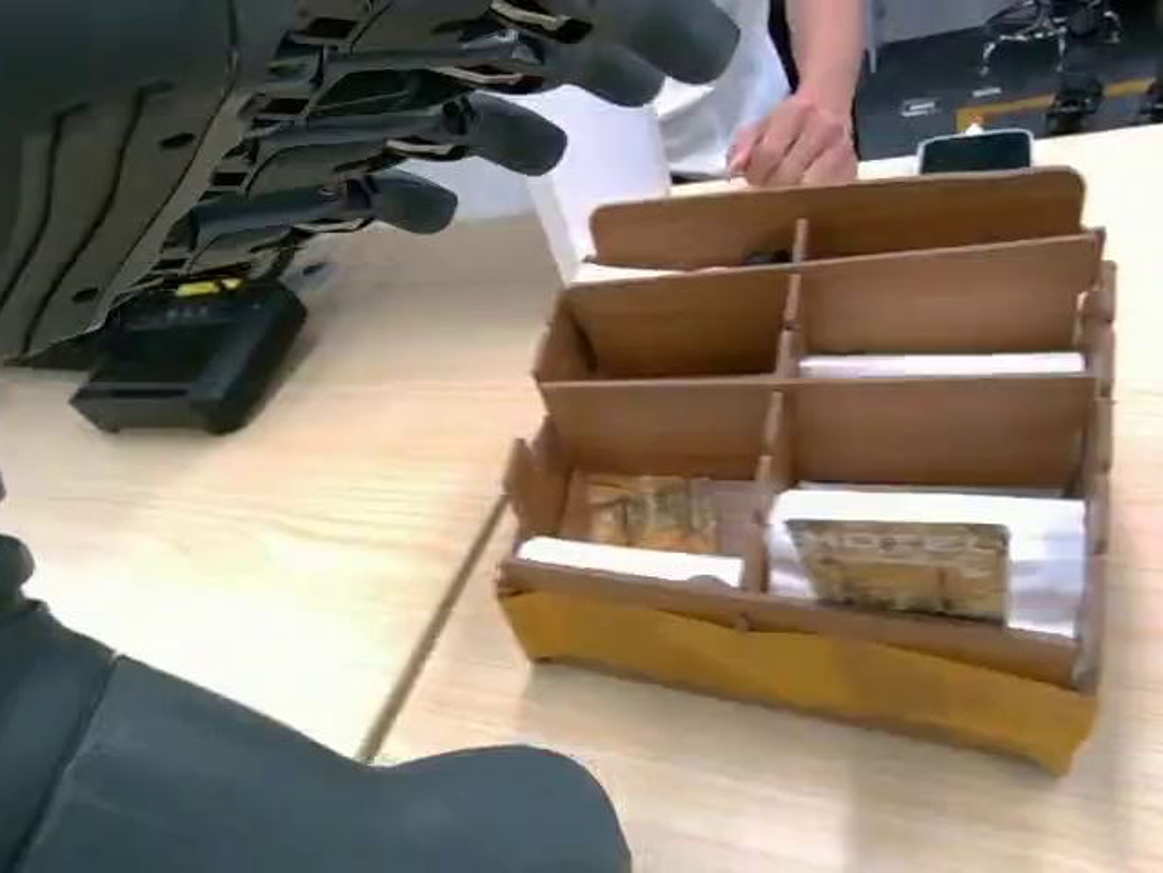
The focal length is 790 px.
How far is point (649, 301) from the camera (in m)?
0.32
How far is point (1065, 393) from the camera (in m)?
0.24
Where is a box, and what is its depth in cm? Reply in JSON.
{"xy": [945, 264], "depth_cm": 26.7}
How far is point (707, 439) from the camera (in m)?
0.31
